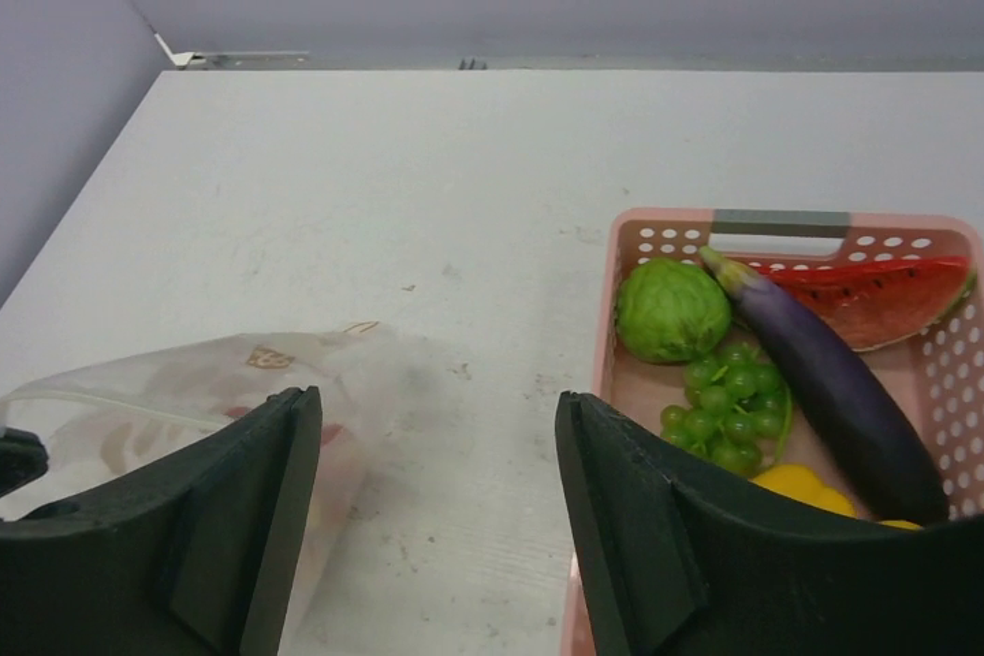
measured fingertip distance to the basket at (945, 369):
36.4 centimetres.
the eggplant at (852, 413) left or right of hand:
Right.
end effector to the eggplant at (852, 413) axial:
9.6 centimetres.
